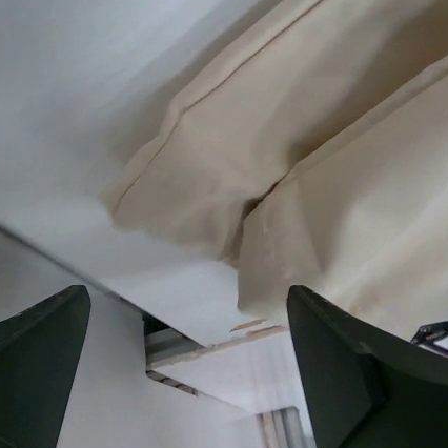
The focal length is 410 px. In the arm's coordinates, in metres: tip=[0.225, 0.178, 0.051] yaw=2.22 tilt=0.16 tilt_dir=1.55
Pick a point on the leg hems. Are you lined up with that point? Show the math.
Leg hems: at (186, 186)
Spot straight below the gripper: (176, 216)
Gap right in the image ≈ 0.005 m
Gap up in the image ≈ 0.015 m
Image right, in the arm's axes = (cos(yaw), sin(yaw)) = (cos(2.22), sin(2.22)) = (-0.605, 0.797)
Image up, in the arm's axes = (-sin(yaw), cos(yaw)) = (-0.797, -0.605)
Move = gap right × image right + gap up × image up = 0.005 × (-0.605, 0.797) + 0.015 × (-0.797, -0.605) = (-0.015, -0.005) m
New position = tip + move = (0.225, 0.178) + (-0.015, -0.005) = (0.210, 0.173) m
Distance to move = √((-0.015)² + (-0.005)²) = 0.016 m
Lined up (within 0.02 m)? 0.016 < 0.02, so yes
